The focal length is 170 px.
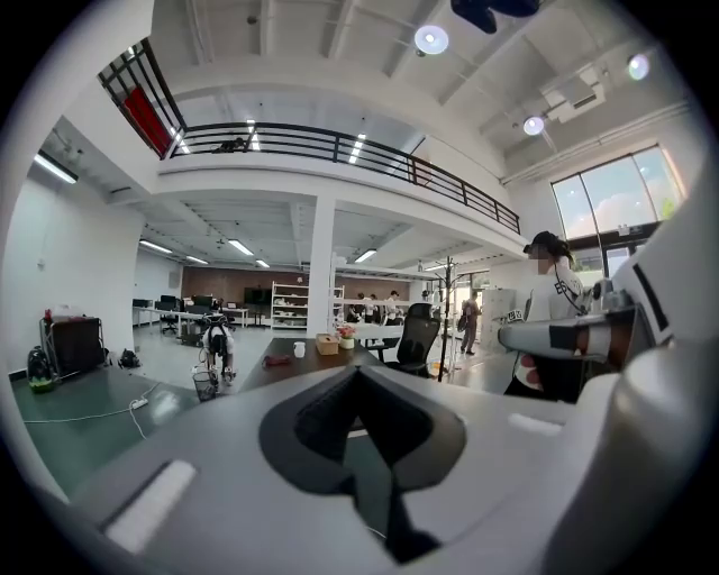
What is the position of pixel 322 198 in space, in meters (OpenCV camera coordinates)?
(-0.385, -0.988, 1.736)

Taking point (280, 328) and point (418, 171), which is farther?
point (280, 328)

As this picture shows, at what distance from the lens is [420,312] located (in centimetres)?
165.7

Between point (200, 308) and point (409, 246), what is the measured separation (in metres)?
5.521

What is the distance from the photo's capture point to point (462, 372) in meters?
2.466

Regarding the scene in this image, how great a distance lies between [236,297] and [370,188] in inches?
194.23

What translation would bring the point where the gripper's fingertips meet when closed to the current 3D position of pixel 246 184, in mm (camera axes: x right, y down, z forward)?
(-1216, -1168, 1374)

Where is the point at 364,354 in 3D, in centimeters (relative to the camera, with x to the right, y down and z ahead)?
(5.1, 49.9, 119.9)

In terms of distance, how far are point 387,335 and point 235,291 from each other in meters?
4.833

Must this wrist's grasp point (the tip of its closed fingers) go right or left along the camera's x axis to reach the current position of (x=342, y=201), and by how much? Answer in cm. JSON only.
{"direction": "left", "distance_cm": 18.8}

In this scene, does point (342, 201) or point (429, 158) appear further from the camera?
point (429, 158)

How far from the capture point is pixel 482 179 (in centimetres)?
329.9

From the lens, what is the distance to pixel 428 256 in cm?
434.7

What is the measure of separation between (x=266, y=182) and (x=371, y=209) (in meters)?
1.256

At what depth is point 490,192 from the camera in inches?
132.50

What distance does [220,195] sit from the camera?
1.519m

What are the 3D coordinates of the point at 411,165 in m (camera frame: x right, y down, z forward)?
(0.875, -1.969, 2.333)

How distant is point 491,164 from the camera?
3.330 meters

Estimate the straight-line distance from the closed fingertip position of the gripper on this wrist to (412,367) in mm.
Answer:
1331

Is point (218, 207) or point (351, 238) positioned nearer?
point (218, 207)

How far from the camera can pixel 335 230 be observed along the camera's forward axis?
10.775 ft

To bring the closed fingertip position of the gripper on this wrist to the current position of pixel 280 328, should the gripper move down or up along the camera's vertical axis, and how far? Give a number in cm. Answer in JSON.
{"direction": "down", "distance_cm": 123.3}

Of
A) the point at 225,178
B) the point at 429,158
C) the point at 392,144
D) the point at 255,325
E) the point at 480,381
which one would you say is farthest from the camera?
the point at 255,325

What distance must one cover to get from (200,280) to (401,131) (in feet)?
23.356

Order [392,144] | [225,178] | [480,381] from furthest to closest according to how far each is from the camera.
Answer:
[392,144]
[480,381]
[225,178]

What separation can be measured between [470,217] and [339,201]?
6.923 ft

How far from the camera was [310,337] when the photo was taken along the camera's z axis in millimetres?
1648
